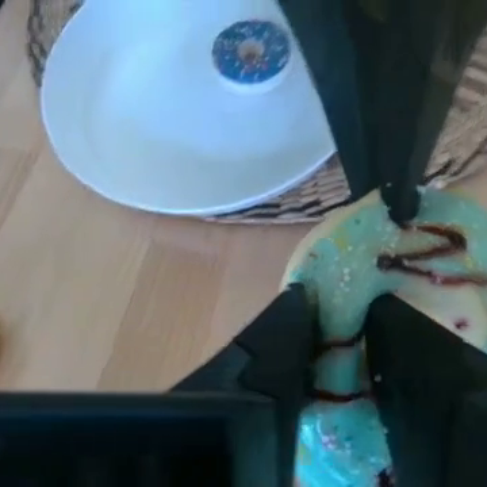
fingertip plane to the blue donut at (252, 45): 7 inches.
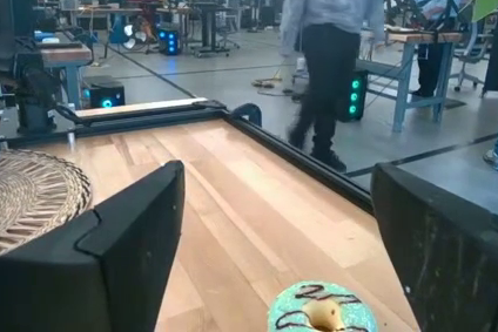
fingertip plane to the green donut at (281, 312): 5 inches.
